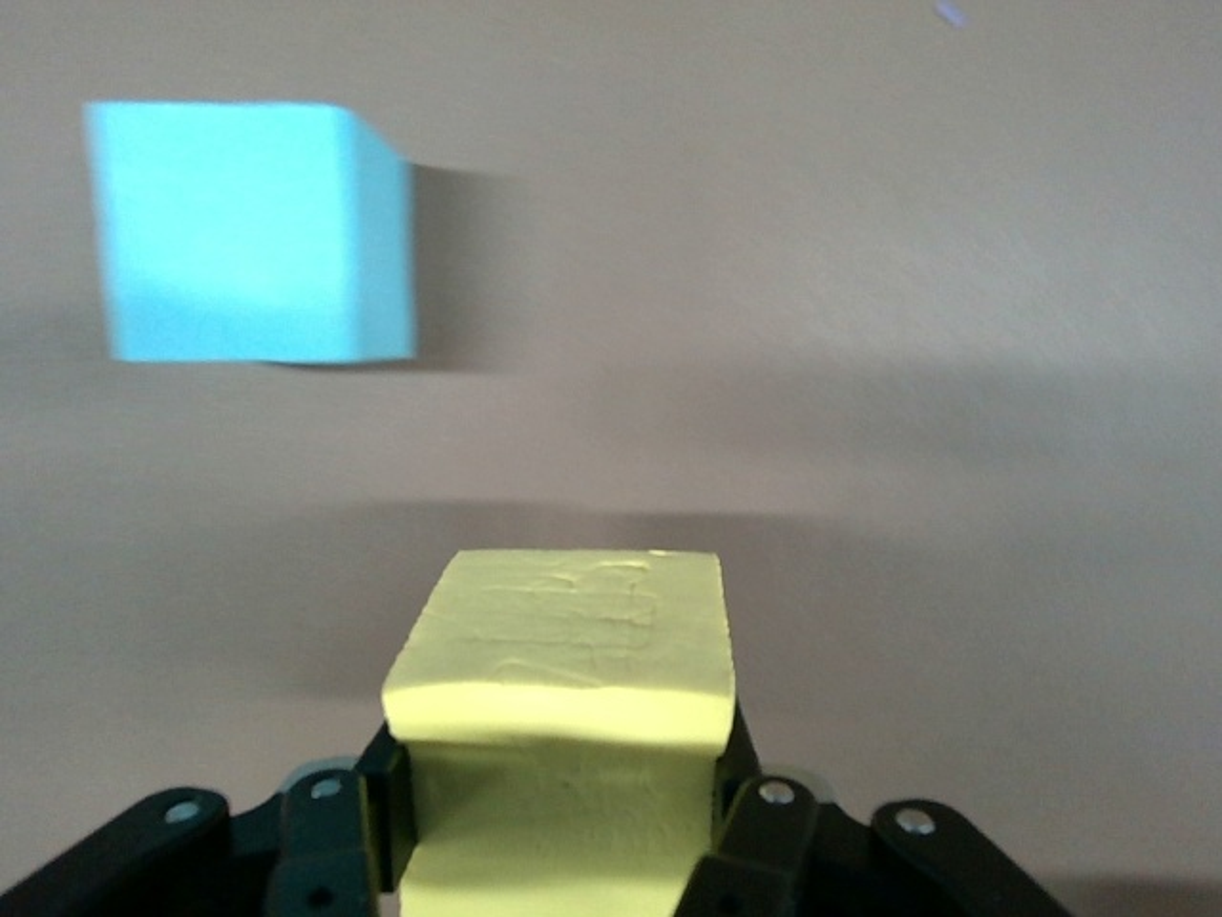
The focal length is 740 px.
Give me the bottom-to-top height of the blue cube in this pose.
59 mm.
